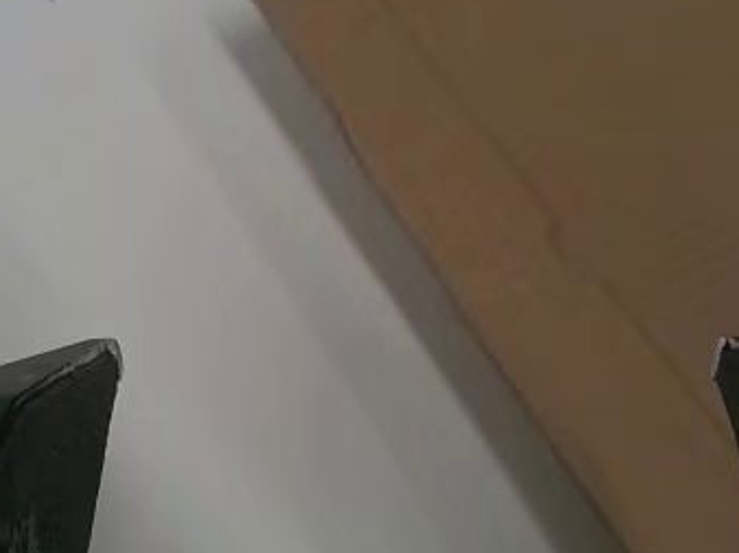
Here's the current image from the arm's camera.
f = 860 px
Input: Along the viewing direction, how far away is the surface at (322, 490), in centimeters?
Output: Depth: 15.0 centimeters.
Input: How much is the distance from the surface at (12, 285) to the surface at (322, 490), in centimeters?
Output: They're about 7.3 centimeters apart.
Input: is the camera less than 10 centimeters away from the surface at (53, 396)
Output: Yes
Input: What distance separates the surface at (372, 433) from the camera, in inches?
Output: Close to 6.1 inches.
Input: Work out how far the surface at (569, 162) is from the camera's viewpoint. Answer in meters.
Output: The surface at (569, 162) sits about 0.176 meters away.
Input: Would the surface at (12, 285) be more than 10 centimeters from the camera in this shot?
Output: Yes
